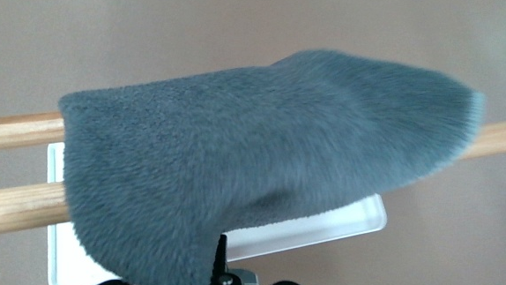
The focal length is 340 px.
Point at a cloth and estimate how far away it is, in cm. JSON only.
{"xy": [245, 157], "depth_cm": 12.2}
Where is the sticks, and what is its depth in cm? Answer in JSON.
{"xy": [7, 210], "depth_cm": 10.9}
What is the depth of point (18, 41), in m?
0.27
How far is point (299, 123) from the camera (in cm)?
13.2
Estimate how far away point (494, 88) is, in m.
0.32
